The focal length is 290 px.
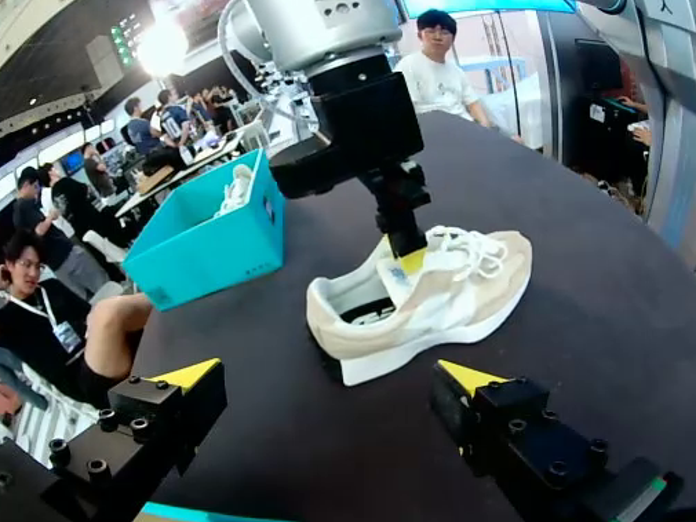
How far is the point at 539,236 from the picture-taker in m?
0.39

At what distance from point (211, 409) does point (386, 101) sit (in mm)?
198

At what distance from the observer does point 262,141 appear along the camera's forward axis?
95.72 inches

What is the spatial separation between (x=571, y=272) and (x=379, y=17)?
1.259ft

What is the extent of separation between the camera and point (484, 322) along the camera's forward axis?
0.29 meters

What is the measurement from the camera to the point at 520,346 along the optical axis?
11.00 inches

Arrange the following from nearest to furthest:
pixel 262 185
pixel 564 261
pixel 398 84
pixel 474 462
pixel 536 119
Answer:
1. pixel 474 462
2. pixel 398 84
3. pixel 564 261
4. pixel 262 185
5. pixel 536 119

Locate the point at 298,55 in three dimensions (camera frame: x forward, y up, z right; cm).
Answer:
(14.4, 12.5, -2.8)

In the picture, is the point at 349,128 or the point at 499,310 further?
the point at 499,310

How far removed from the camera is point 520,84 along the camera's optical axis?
5.611 ft

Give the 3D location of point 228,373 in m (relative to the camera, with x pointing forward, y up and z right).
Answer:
(0.365, -0.161, -0.167)

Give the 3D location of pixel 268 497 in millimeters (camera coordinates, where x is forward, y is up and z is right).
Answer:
(223, -251, -79)

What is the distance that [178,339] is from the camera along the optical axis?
17.56 inches

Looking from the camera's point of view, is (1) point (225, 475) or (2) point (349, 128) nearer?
(2) point (349, 128)

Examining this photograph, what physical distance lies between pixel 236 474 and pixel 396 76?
40.9cm

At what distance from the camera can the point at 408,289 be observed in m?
0.27

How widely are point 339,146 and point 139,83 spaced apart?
7.06 m

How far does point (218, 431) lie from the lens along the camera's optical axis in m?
0.30

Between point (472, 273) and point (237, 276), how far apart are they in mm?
400

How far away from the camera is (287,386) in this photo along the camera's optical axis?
1.086 feet

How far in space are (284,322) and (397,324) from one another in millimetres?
205

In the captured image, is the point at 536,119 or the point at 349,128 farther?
the point at 536,119

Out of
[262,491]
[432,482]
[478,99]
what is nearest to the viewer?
[432,482]
